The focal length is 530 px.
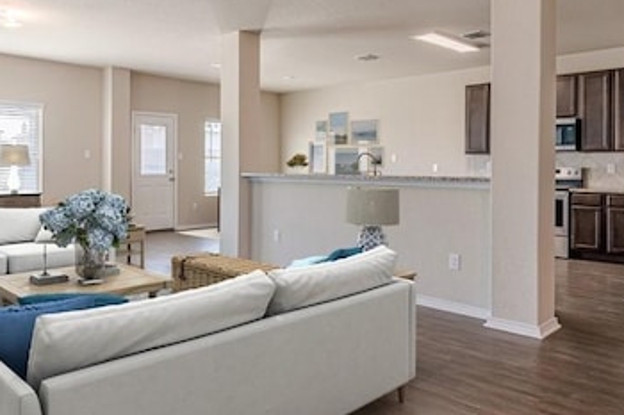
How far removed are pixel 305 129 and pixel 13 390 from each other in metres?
9.62

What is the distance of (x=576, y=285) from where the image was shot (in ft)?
18.2

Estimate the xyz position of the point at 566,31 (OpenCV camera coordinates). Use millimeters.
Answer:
(2817, -2005, 6177)

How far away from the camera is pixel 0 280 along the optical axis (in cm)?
335

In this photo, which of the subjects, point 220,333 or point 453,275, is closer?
point 220,333

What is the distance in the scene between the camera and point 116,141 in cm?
796

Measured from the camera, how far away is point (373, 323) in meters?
2.59

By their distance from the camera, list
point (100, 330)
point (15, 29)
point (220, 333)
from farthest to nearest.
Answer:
point (15, 29)
point (220, 333)
point (100, 330)

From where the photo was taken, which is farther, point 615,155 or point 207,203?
point 207,203

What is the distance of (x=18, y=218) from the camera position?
15.9 feet

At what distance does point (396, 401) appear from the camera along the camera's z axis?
2868 mm

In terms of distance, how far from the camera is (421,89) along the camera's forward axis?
29.3 feet

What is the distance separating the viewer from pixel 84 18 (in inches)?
203

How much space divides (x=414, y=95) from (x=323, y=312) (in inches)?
288

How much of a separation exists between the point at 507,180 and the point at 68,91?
6.44 m

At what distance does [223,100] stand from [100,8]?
176 cm

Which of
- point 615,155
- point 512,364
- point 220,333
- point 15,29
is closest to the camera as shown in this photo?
point 220,333

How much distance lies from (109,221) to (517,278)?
9.36 feet

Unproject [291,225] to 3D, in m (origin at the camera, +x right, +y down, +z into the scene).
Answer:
(-0.25, 0.18, 5.83)

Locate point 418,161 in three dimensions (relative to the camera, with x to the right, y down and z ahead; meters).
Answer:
(1.73, -0.80, 9.07)

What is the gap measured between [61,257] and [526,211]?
3.82 metres

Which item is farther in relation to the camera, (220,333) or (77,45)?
(77,45)

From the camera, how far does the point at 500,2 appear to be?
394 centimetres
